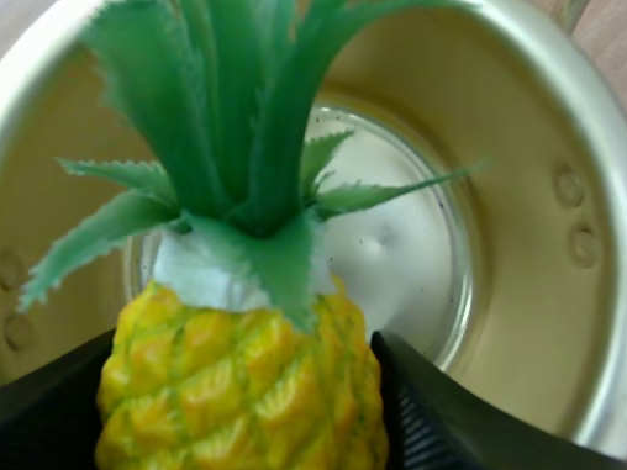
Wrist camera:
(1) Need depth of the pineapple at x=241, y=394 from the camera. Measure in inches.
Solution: Roughly 3.0 in.
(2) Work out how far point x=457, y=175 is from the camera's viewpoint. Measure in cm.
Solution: 15.8 cm from the camera.
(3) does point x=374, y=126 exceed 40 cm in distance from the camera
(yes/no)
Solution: no
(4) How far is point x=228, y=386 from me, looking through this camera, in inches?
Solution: Depth: 3.0 in.
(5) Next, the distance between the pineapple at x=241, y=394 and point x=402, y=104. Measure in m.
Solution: Best guess: 0.118 m.
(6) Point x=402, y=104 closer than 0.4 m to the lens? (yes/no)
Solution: yes
